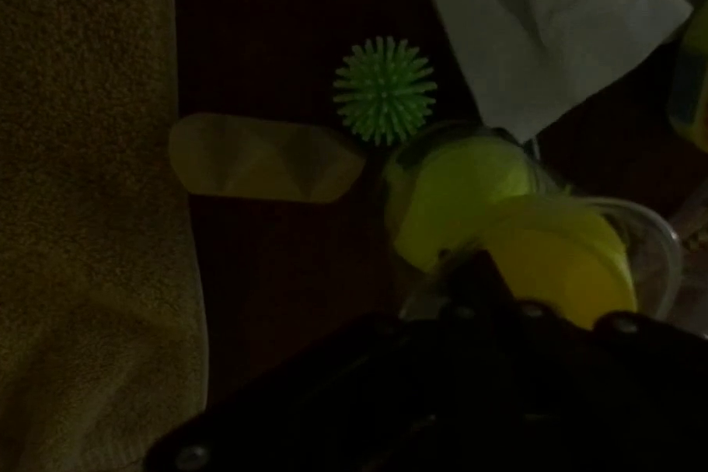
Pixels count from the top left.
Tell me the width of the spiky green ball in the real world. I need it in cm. 3.7
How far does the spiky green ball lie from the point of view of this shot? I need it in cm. 21.7
